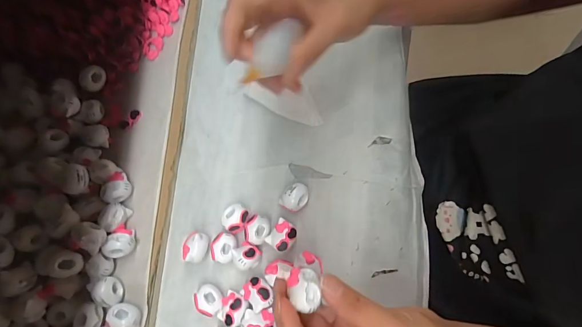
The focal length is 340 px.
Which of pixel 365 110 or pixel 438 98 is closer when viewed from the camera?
pixel 365 110

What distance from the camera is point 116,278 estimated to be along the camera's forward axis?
0.28m

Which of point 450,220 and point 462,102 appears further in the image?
point 462,102

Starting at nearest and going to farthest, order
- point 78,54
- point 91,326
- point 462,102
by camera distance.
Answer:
point 91,326, point 78,54, point 462,102

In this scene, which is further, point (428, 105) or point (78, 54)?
point (428, 105)

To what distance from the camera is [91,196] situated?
0.969ft

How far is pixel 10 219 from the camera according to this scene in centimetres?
26.8

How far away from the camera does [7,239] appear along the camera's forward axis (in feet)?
0.86

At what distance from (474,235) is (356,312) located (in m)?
0.18

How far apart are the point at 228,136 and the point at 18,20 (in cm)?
23.4

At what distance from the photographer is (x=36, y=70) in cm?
31.6

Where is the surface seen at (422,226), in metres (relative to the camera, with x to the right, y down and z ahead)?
(0.119, 0.057, 0.305)

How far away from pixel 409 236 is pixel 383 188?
48mm

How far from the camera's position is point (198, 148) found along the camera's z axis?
1.064 ft

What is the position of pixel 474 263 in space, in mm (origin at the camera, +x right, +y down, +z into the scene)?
(171, 94, 313)

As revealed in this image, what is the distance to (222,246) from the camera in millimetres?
285

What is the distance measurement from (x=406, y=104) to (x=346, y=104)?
0.06m

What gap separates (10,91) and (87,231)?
6.31 inches

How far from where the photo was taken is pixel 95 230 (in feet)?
0.89

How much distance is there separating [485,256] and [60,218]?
0.37 metres

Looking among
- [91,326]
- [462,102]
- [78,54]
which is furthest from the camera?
[462,102]

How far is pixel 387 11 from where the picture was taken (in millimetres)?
270

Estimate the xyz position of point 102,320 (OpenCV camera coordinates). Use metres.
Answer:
(-0.153, 0.128, 0.272)
